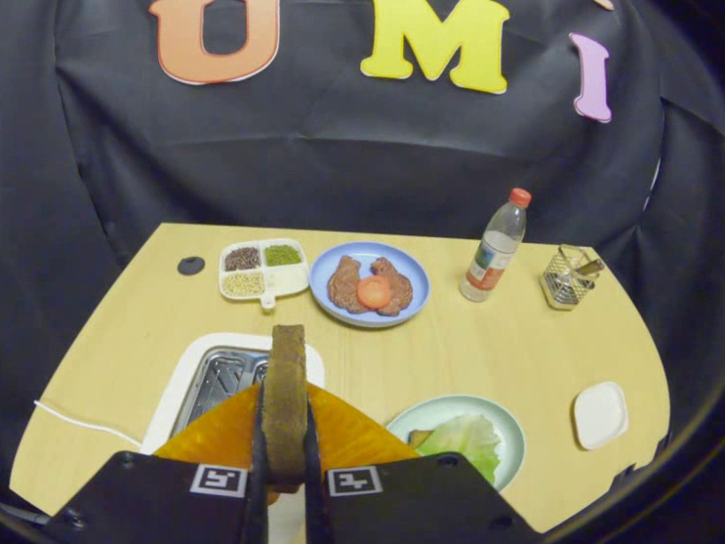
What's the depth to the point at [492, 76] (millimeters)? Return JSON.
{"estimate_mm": 560}
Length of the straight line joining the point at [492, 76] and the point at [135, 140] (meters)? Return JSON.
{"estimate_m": 0.881}
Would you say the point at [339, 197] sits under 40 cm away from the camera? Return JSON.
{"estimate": false}
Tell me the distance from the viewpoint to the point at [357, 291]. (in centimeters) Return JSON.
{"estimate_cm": 52.2}
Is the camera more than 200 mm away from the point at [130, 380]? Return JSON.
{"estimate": true}
